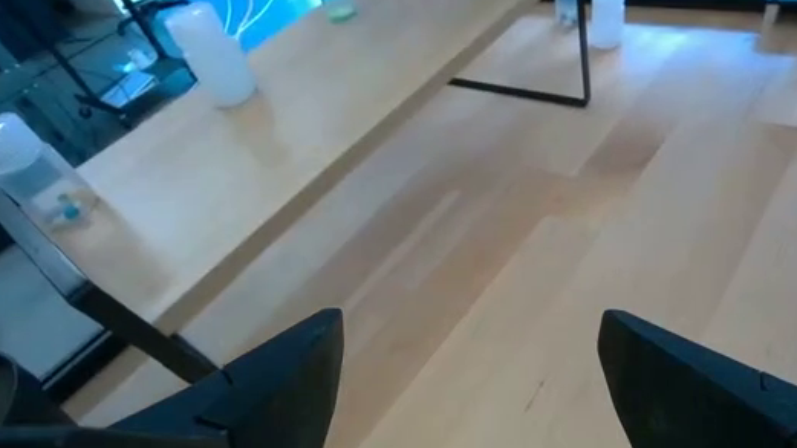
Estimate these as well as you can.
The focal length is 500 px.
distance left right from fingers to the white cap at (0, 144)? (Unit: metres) 0.239 metres to the left, approximately.
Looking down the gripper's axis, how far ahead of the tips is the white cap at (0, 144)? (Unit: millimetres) The white cap at (0, 144) is 170 millimetres ahead.
